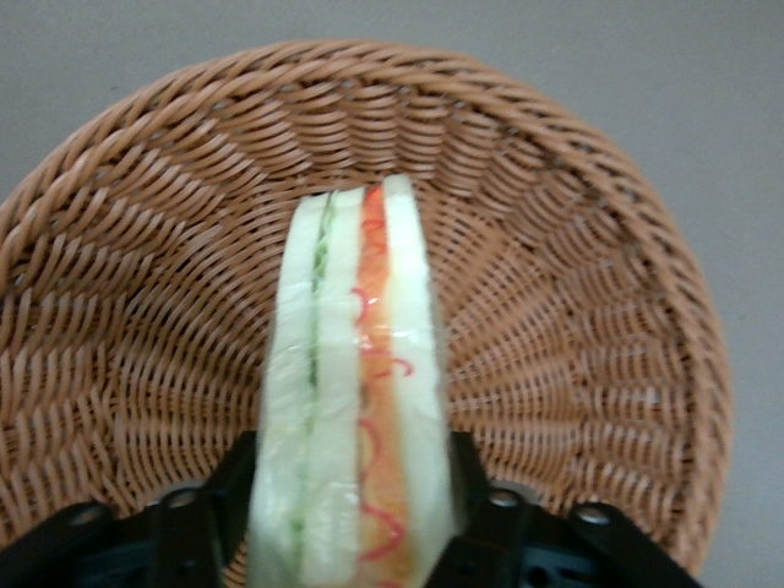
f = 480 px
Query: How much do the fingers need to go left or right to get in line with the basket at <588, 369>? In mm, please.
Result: right: 101 millimeters
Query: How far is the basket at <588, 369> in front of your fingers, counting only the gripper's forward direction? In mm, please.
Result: about 56 millimeters
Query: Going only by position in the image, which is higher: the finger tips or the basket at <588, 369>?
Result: the basket at <588, 369>
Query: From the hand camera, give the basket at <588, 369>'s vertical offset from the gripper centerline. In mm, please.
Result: up: 12 millimeters
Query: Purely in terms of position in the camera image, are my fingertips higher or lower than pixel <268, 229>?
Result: lower
